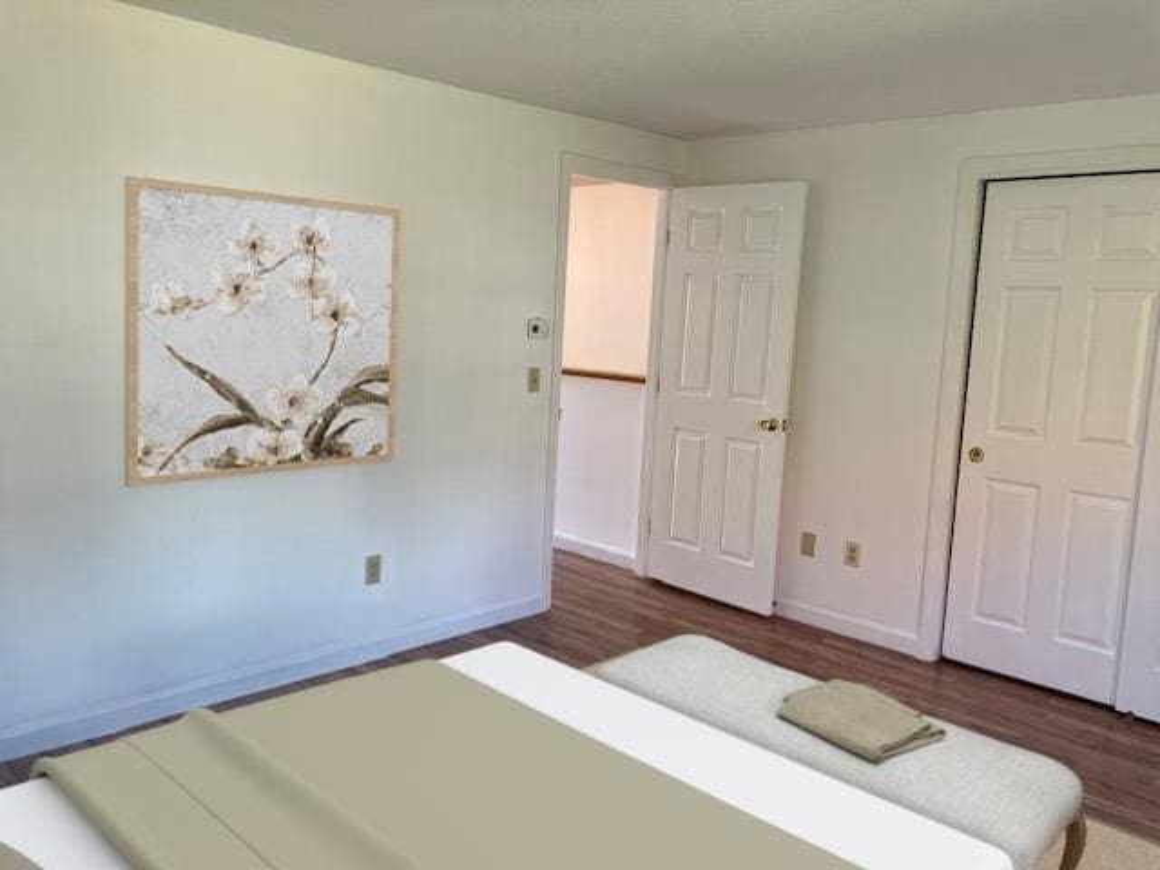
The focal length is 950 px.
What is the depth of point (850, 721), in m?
2.219
